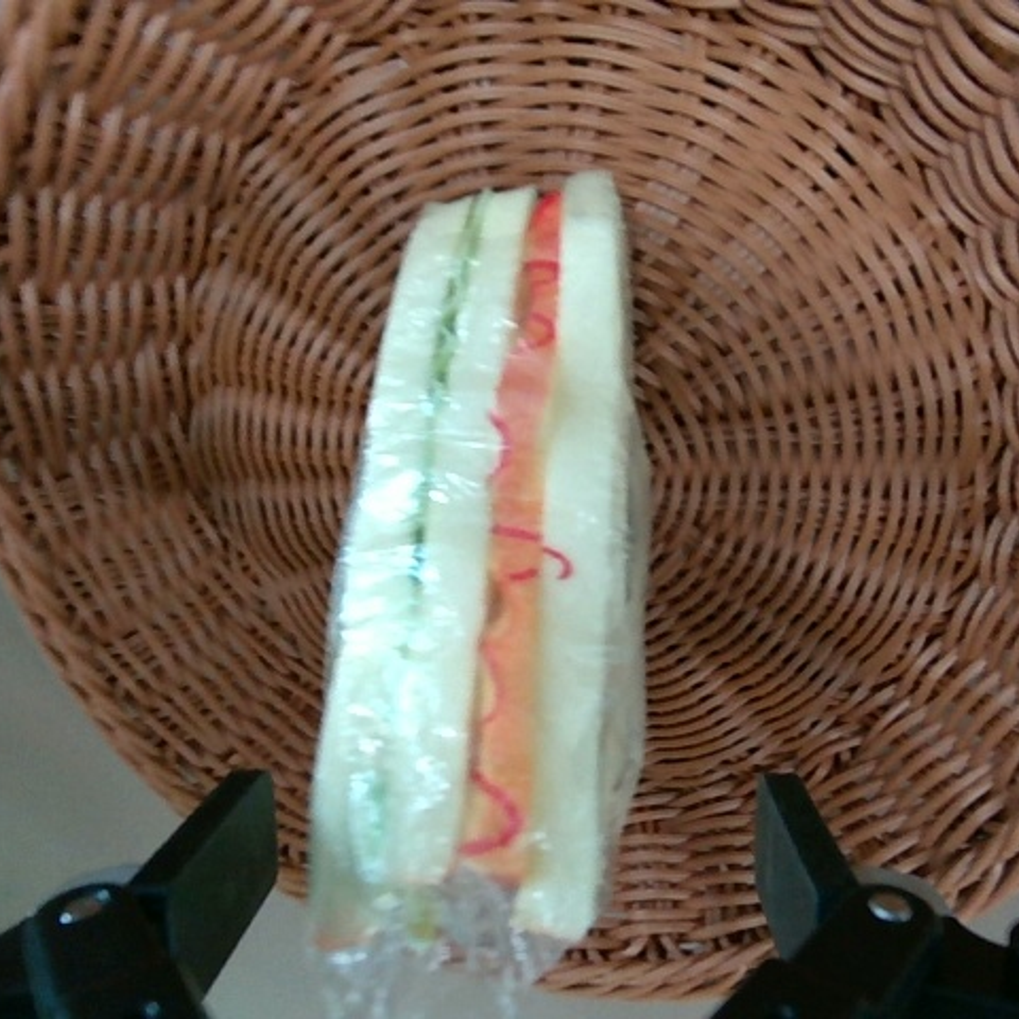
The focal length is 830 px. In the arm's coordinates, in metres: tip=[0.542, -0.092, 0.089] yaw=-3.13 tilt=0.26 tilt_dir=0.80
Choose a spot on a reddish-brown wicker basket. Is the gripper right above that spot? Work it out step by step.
Reddish-brown wicker basket: at (920, 427)
Spot straight below the gripper: (522, 784)
Offset right in the image ≈ 0.084 m
Offset up in the image ≈ 0.056 m
Image right, in the arm's axes = (cos(yaw), sin(yaw)) = (cos(-3.13), sin(-3.13)) = (-1.000, -0.012)
Image up, in the arm's axes = (-sin(yaw), cos(yaw)) = (0.012, -1.000)
Move = offset right × image right + offset up × image up = 0.084 × (-1.000, -0.012) + 0.056 × (0.012, -1.000) = (-0.083, -0.057) m
Target = tip + move = (0.542, -0.092) + (-0.083, -0.057) = (0.459, -0.149) m
Length of the move = √((-0.083)² + (-0.057)²) = 0.101 m
Lined up (within 0.02 m)? 0.101 ≥ 0.02, so no
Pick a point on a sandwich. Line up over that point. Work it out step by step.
Sandwich: at (480, 574)
Spot straight below the gripper: (522, 784)
Offset right in the image ≈ -0.004 m
Offset up in the image ≈ 0.048 m
Image right, in the arm's axes = (cos(yaw), sin(yaw)) = (cos(-3.13), sin(-3.13)) = (-1.000, -0.012)
Image up, in the arm's axes = (-sin(yaw), cos(yaw)) = (0.012, -1.000)
Move = offset right × image right + offset up × image up = -0.004 × (-1.000, -0.012) + 0.048 × (0.012, -1.000) = (0.005, -0.048) m
Target = tip + move = (0.542, -0.092) + (0.005, -0.048) = (0.547, -0.140) m
Length of the move = √(0.005² + (-0.048)²) = 0.048 m
Lined up to begin with (within 0.02 m)? 0.048 ≥ 0.02, so no
